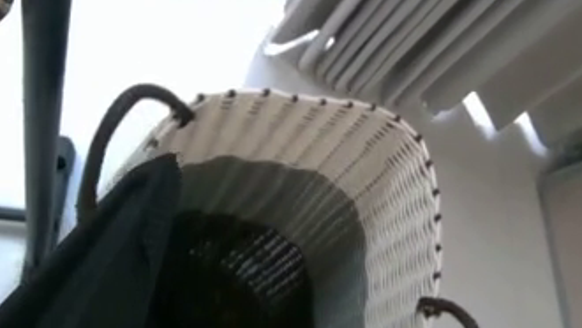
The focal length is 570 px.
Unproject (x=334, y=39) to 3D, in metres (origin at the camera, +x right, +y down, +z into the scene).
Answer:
(0.091, -0.254, 1.171)

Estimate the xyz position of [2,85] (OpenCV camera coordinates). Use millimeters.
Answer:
(-399, -109, 837)

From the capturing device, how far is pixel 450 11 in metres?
1.102

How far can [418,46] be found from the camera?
1.180 m

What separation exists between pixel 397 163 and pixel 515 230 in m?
0.794

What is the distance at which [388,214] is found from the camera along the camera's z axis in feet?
2.275

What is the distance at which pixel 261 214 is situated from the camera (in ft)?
2.910

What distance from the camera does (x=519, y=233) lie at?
4.365 ft

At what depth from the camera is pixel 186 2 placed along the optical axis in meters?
1.049

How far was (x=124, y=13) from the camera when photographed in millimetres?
956

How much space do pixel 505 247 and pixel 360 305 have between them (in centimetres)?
71.6

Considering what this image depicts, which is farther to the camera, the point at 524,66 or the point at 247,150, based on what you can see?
the point at 524,66

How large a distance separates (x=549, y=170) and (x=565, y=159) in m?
0.051

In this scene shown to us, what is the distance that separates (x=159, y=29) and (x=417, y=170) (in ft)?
1.814

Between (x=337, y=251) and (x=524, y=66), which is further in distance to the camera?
(x=524, y=66)

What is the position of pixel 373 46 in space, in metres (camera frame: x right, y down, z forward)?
(0.167, -0.236, 1.147)

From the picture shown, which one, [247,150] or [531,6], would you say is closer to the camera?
[247,150]

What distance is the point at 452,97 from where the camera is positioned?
4.217 ft

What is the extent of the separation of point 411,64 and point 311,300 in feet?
1.937

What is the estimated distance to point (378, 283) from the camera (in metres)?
0.682

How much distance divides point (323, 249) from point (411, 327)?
292mm
